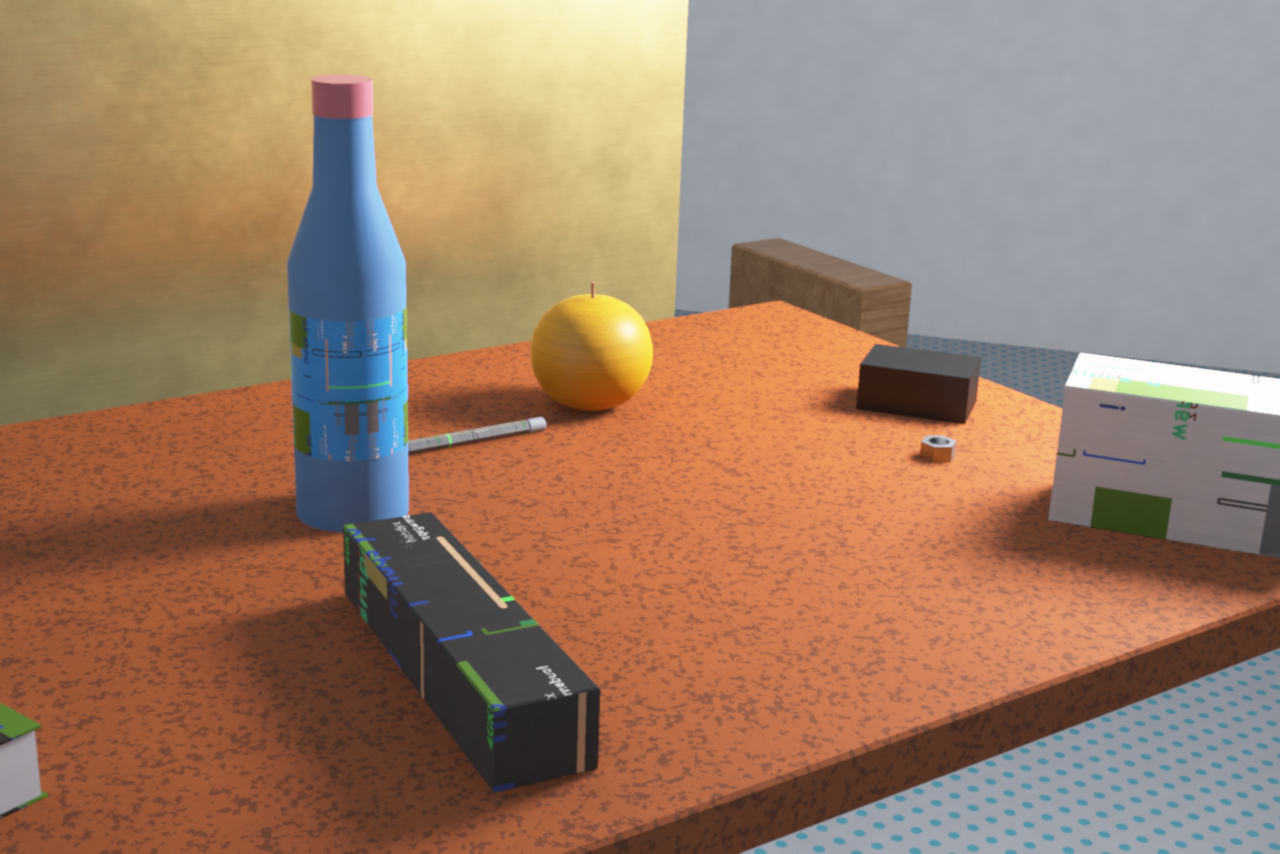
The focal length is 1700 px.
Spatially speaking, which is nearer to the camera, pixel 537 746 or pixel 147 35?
pixel 537 746

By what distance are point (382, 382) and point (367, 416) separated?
0.063ft

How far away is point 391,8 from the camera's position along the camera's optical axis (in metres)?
1.254

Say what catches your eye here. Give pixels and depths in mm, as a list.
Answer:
- bottle (347, 325): 852 mm
- pencil (475, 436): 1016 mm

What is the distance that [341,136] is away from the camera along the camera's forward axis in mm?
834

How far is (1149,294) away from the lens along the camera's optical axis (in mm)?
3674

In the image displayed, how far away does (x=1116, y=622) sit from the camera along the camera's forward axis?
81.9 centimetres

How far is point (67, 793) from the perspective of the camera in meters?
0.648

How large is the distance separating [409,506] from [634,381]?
0.645 feet

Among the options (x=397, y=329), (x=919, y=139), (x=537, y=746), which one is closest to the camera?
(x=537, y=746)

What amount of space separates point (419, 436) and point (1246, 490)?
0.474 m

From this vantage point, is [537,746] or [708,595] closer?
[537,746]

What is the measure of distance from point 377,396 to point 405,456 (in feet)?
0.150

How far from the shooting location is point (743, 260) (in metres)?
2.807

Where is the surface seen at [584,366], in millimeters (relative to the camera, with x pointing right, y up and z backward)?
(-34, 37, -1043)

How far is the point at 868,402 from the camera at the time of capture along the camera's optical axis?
1099mm

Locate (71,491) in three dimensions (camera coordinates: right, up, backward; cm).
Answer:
(-31.1, -3.5, -92.9)

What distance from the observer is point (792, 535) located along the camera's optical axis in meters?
0.906
